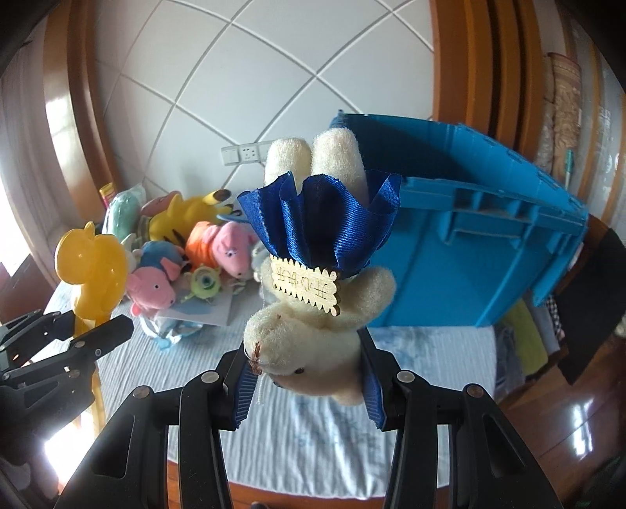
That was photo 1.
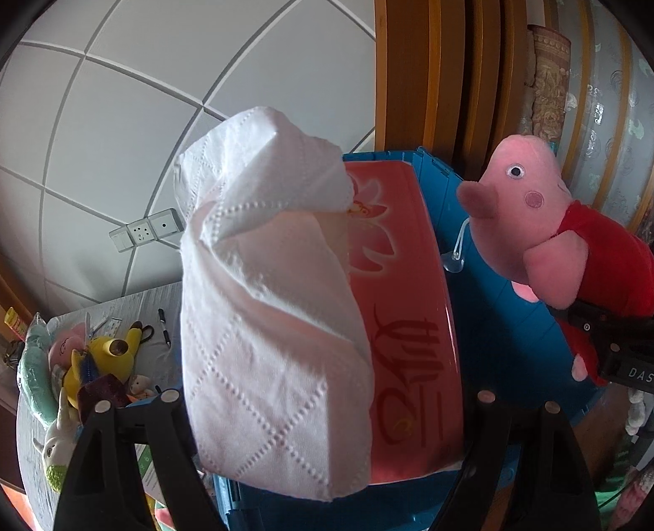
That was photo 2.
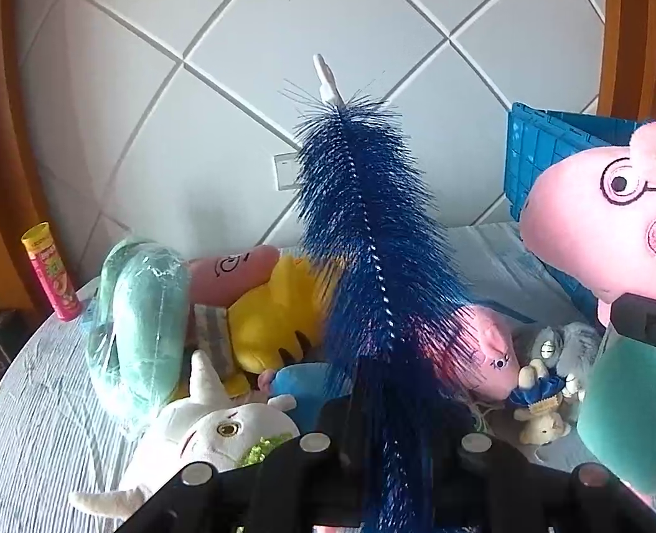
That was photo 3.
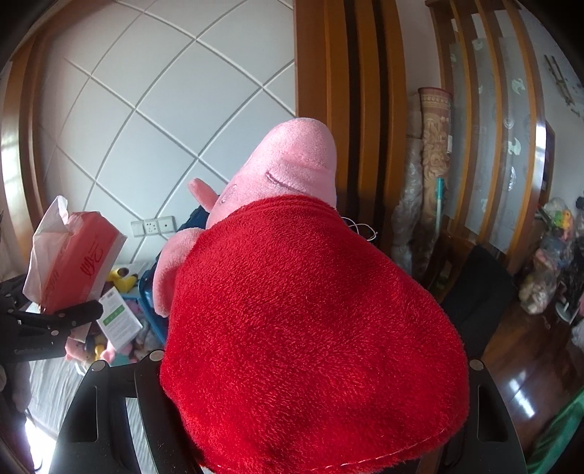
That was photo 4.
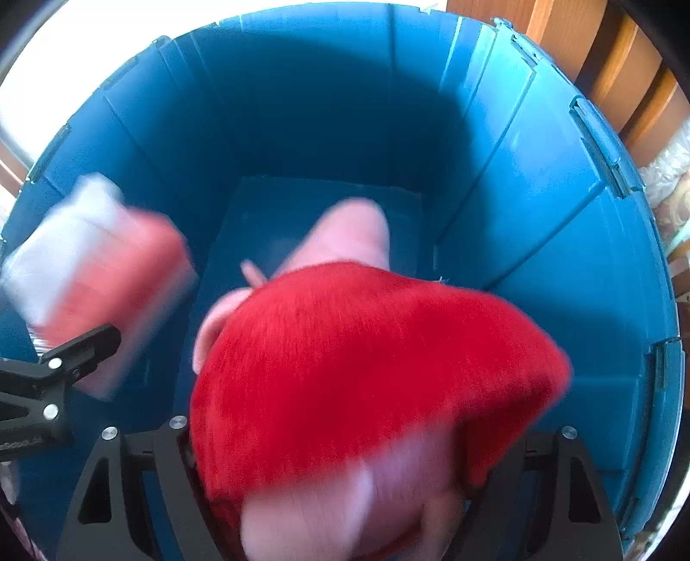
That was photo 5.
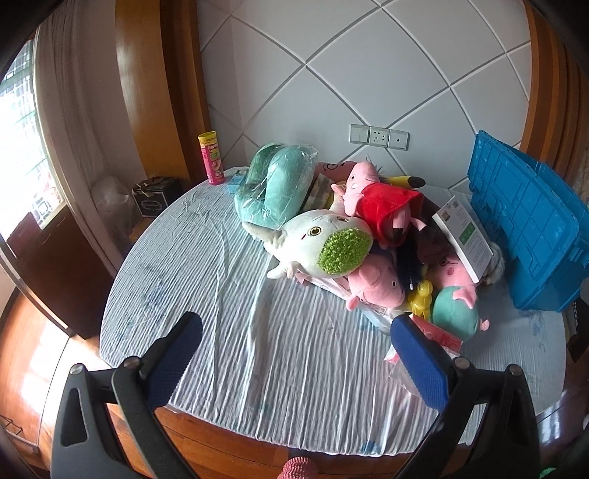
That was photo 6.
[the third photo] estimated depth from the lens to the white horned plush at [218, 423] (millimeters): 294
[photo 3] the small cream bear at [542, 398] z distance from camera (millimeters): 366
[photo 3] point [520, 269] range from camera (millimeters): 673
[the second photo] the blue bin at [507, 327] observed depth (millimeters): 310
